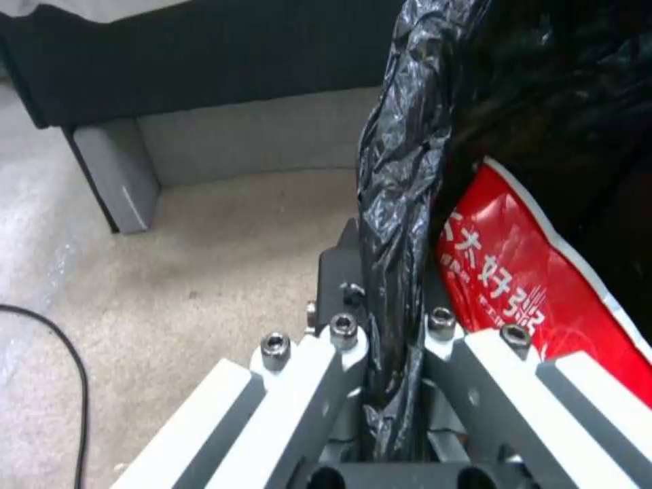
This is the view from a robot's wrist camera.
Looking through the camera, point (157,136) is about 0.677 m away.
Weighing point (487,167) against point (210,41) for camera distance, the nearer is point (487,167).
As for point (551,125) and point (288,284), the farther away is point (288,284).
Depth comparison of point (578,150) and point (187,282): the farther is point (187,282).
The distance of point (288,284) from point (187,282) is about 0.180 m.
